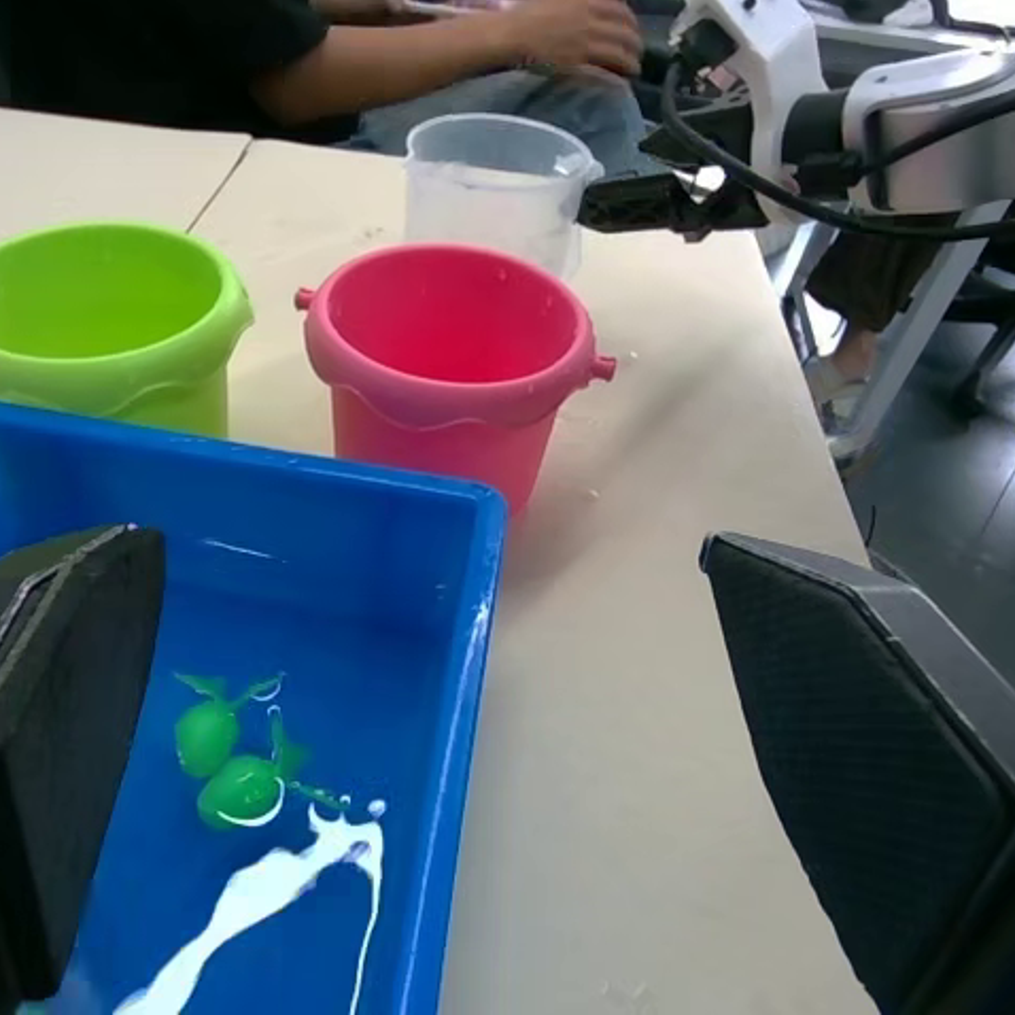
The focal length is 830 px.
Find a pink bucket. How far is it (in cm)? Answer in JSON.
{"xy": [449, 347], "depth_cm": 38.1}
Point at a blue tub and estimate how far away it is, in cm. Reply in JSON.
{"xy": [345, 578], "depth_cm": 28.5}
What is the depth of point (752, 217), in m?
0.415
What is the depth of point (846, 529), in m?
0.395
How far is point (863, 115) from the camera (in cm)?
34.4
